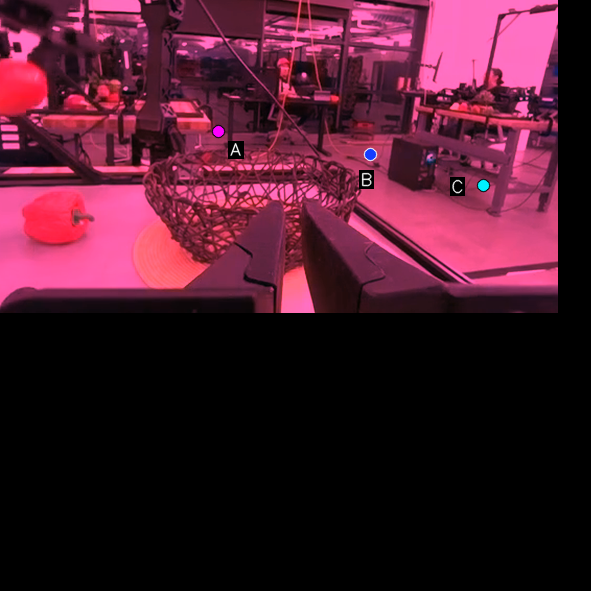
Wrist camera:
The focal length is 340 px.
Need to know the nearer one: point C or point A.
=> point C
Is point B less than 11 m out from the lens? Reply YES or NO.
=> YES
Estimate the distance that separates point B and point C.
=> 1.42 m
